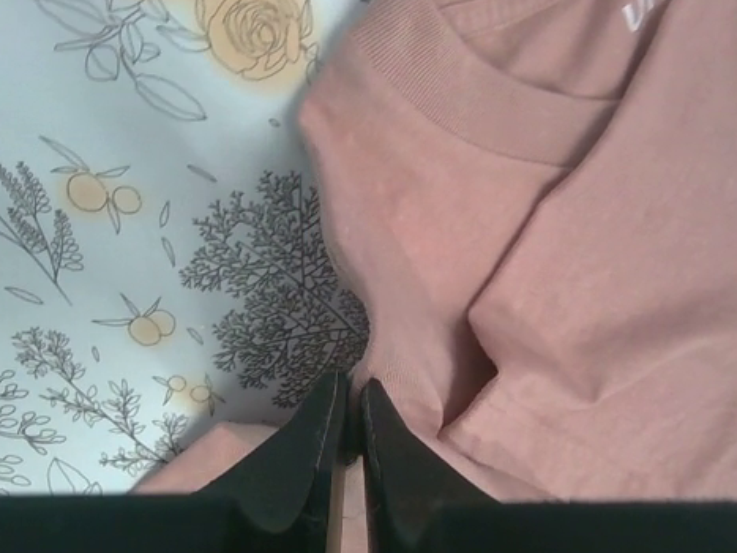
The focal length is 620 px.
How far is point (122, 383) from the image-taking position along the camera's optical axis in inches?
8.07

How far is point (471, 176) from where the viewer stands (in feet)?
0.645

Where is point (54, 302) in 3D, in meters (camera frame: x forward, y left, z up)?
(0.189, 0.097, -0.008)

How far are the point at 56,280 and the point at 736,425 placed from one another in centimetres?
28.3

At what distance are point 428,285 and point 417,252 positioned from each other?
1.3 centimetres

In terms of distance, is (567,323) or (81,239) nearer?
(81,239)

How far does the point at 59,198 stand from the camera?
0.177m

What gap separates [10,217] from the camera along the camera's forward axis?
176 mm

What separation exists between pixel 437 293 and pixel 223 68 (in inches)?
3.84

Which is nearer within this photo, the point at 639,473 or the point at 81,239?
the point at 81,239

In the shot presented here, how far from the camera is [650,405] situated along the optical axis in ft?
0.843

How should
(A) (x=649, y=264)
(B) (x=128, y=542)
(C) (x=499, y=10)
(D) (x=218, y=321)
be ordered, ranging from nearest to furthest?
(B) (x=128, y=542), (C) (x=499, y=10), (D) (x=218, y=321), (A) (x=649, y=264)

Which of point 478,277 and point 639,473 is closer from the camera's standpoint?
point 478,277

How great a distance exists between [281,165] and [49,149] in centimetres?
6.5

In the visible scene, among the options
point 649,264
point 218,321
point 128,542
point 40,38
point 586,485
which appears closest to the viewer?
point 128,542

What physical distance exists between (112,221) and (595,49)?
154 millimetres

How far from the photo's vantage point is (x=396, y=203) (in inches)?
7.64

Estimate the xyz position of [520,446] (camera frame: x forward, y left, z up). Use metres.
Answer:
(0.248, -0.061, -0.069)

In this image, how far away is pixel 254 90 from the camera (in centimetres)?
17.8

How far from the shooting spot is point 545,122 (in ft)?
0.641

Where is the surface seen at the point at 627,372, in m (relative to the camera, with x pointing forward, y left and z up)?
(0.237, -0.099, -0.037)

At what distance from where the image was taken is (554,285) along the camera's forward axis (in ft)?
0.729
